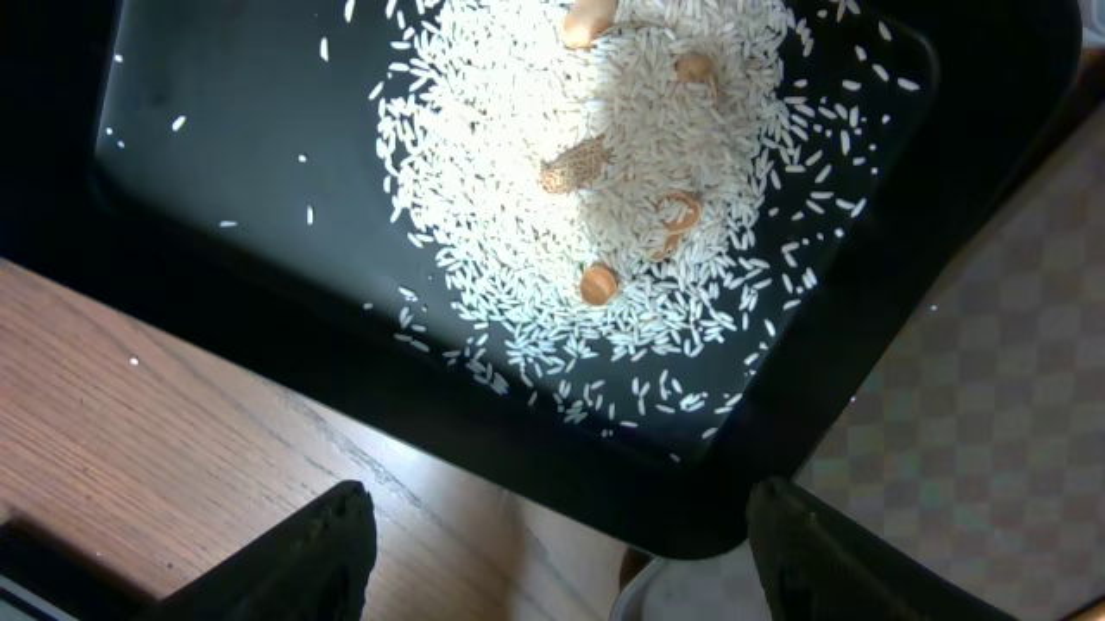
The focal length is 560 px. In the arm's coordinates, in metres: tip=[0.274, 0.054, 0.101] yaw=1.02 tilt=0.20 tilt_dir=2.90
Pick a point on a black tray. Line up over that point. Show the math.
Black tray: pixel (87, 235)
Spot straight below the gripper: (572, 326)
Gap right in the picture ≈ -0.167 m
Gap up in the picture ≈ 0.031 m
Picture right, in the arm's axes = (cos(yaw), sin(yaw)) = (cos(1.02), sin(1.02)) = (0.523, 0.852)
Picture up, in the arm's axes = (-sin(yaw), cos(yaw)) = (-0.852, 0.523)
Move = gap right × picture right + gap up × picture up = -0.167 × (0.523, 0.852) + 0.031 × (-0.852, 0.523) = (-0.114, -0.126) m
Target = tip + move = (0.274, 0.054) + (-0.114, -0.126) = (0.160, -0.072) m
Distance to move = √((-0.114)² + (-0.126)²) = 0.170 m
Lined up already (within 0.02 m)? 0.170 ≥ 0.02, so no
